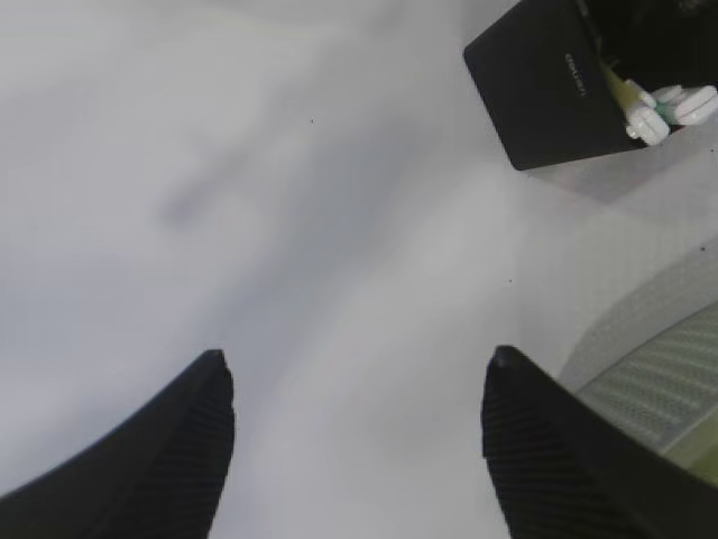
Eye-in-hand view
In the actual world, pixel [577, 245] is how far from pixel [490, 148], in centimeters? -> 7.6
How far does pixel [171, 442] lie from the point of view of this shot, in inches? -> 3.2
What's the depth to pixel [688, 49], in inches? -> 9.5
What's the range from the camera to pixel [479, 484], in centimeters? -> 31.8
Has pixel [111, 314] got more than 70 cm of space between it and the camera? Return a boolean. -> false
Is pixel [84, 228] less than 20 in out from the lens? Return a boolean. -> true
